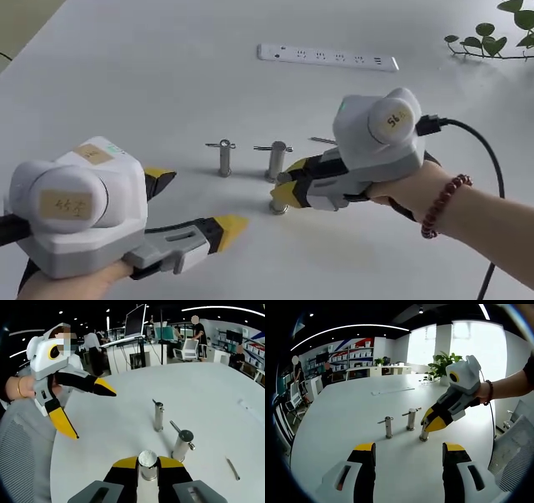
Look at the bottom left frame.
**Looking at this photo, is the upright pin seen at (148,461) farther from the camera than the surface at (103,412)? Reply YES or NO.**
NO.

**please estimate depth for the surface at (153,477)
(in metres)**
Around 0.119 m.

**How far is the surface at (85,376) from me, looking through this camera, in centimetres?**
I'd say 18.2 cm.

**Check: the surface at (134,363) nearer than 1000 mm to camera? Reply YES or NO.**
NO.

